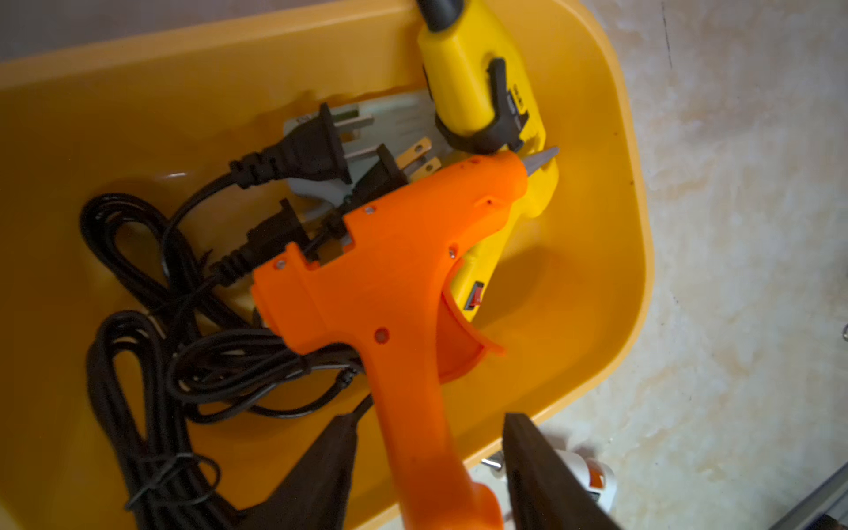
**To drag a selection box from the center of the yellow glue gun located at (x=471, y=92) to the center of the orange glue gun located at (x=395, y=275) in top-origin pixel coordinates, would the y displacement be negative or positive?**
Positive.

**Which vertical line of a 3x3 composition grid lies closer to the storage box located at (x=610, y=229): right or left?**
Right.

